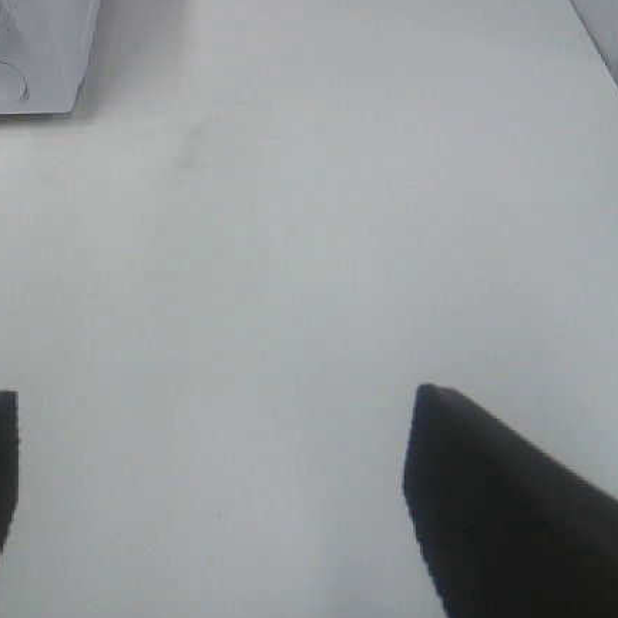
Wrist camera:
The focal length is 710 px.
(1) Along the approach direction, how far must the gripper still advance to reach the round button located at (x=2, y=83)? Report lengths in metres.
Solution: Approximately 0.400 metres.
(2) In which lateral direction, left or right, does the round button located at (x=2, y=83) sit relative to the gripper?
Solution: Left.
